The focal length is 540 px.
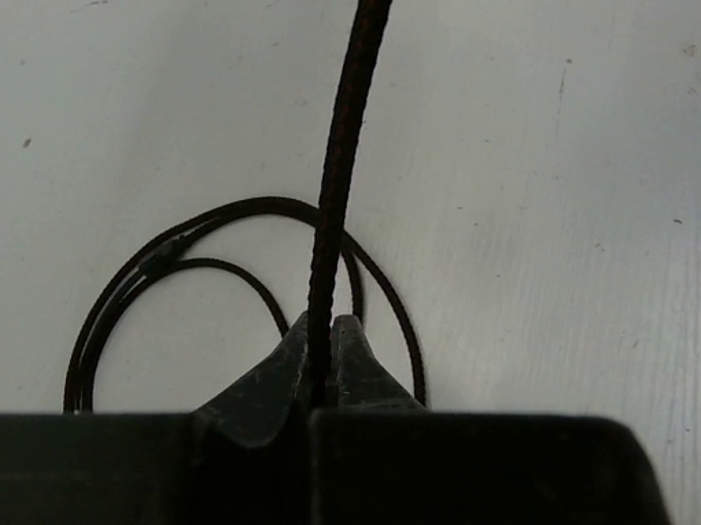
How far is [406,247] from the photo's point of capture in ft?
0.796

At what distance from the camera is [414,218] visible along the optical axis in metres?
0.246

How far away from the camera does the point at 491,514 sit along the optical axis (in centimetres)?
3.1

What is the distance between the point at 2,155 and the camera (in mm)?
354

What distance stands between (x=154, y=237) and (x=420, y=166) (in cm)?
14.7

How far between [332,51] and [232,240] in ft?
0.383

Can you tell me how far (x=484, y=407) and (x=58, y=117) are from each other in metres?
0.318

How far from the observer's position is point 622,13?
246 millimetres

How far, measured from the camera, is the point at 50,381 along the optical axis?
0.923 ft

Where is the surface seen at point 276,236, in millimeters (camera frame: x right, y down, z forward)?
(-36, -13, 266)

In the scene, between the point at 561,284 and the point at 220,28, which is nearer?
the point at 561,284

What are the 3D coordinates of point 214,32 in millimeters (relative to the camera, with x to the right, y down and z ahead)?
(-83, -140, 327)

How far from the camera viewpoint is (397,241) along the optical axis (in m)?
0.245

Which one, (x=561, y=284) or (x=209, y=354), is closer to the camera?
(x=561, y=284)

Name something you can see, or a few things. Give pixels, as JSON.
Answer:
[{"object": "thin black cable", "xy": [340, 166]}]

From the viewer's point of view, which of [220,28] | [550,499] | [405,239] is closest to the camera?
[550,499]

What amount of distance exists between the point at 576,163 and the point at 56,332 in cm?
27.6

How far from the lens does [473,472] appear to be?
0.106ft
